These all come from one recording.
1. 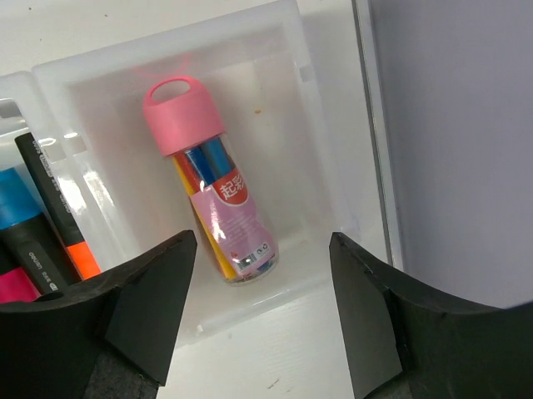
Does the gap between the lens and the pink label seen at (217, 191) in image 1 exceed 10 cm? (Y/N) Y
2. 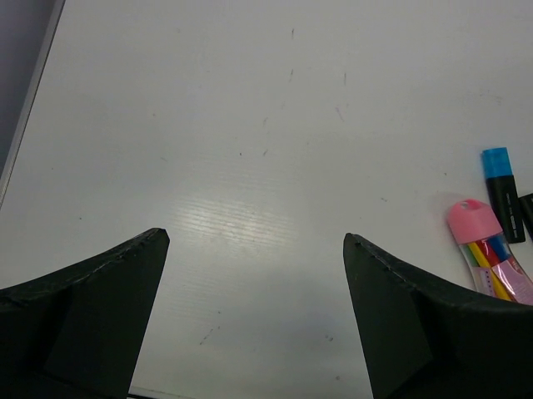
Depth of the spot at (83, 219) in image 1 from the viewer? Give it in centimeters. Depth: 14.6 cm.
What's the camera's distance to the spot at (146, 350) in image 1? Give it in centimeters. Somewhere near 9.6 cm.
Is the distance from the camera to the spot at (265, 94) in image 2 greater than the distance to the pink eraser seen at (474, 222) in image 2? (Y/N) Y
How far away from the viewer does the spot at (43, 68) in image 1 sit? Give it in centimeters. Around 13.2 cm.
